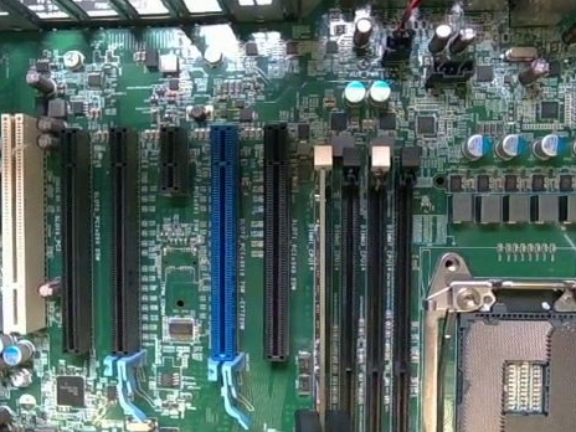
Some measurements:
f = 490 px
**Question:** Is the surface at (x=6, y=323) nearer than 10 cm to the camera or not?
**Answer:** No.

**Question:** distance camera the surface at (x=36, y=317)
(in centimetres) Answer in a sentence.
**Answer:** The surface at (x=36, y=317) lies at roughly 19.3 cm from the camera.

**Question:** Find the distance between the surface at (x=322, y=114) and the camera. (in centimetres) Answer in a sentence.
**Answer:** Measured from the camera, the surface at (x=322, y=114) is 19.5 cm away.

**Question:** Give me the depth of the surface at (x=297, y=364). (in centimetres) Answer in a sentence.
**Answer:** Measured from the camera, the surface at (x=297, y=364) is 19.3 cm away.

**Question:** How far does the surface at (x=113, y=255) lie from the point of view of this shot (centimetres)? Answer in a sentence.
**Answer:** The range from the camera to the surface at (x=113, y=255) is 19.4 cm.

